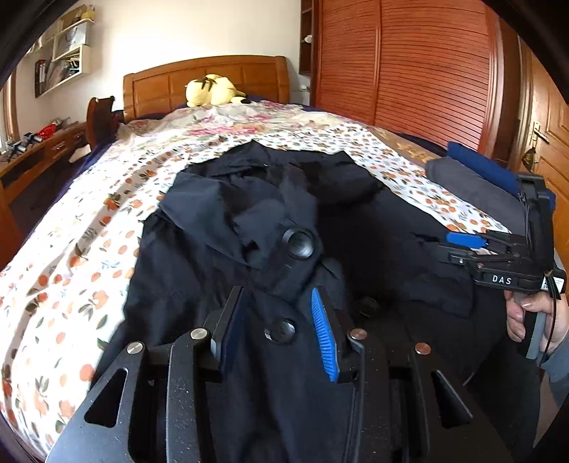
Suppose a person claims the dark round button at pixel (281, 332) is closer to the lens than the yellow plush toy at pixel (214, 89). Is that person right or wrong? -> right
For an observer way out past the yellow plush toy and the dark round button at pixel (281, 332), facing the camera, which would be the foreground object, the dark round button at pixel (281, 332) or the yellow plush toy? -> the yellow plush toy
